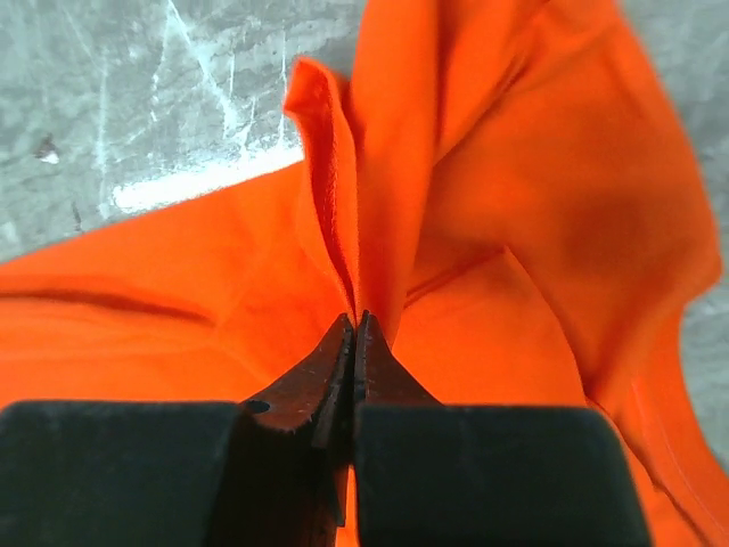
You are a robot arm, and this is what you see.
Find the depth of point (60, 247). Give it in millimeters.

roughly 219 mm

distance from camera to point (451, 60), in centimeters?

roughly 17.9 cm

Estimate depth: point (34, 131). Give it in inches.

roughly 8.3 in

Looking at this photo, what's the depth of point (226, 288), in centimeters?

roughly 21.2 cm

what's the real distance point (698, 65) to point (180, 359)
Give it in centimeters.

roughly 26.8 cm

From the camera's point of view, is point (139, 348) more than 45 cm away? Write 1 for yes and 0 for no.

0

